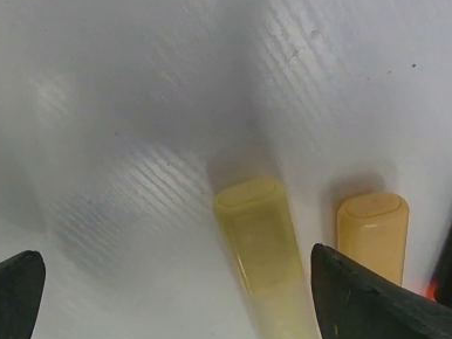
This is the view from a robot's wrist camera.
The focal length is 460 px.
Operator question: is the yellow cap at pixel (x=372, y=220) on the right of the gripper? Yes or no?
yes

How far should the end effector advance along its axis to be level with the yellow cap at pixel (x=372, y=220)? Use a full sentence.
The fingertips would come level with the yellow cap at pixel (x=372, y=220) after a forward move of 0.5 in.

